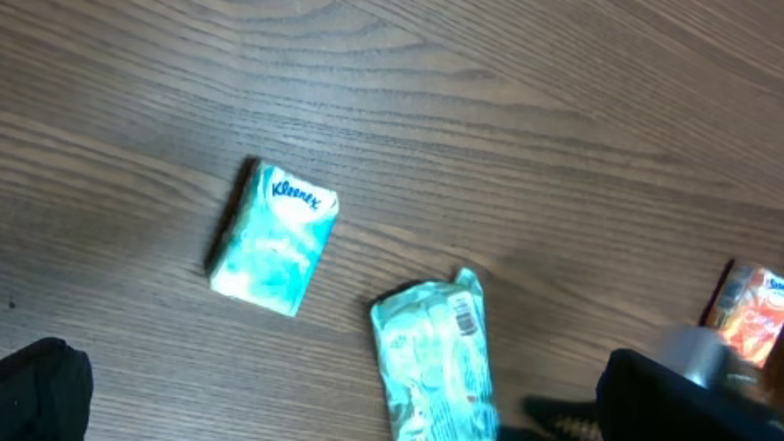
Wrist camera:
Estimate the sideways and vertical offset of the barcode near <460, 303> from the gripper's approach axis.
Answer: right: 8cm, then down: 15cm
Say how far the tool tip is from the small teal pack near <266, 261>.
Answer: 20cm
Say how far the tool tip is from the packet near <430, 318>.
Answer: 25cm
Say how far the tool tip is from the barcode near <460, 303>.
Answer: 26cm
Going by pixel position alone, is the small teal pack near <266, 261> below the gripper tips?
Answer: no
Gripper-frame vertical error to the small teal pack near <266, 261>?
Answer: down: 10cm
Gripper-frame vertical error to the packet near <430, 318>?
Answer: down: 15cm
